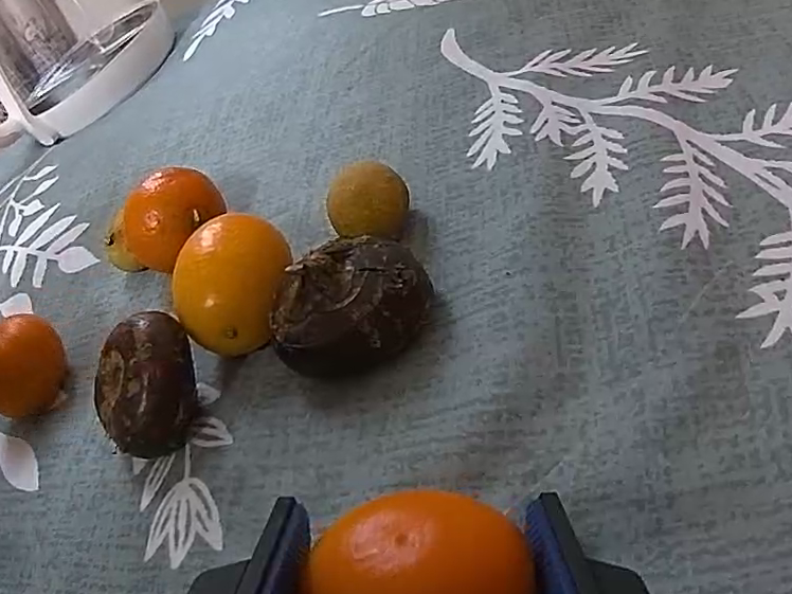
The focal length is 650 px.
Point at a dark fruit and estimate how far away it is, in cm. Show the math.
Pixel: (359, 295)
Opposite edges: (272, 314), (431, 296)
Size in the image = √((431 − 272)² + (314 − 296)²) = 160 px
Physical size ≈ 4.1 cm
Distance = focal length × physical size / size in the image = 650 × 4.1 / 160 = 16.7 cm
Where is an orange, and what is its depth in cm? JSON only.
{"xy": [418, 587], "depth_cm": 9.3}
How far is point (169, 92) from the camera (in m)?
0.378
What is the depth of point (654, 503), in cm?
11.8
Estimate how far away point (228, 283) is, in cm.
17.5
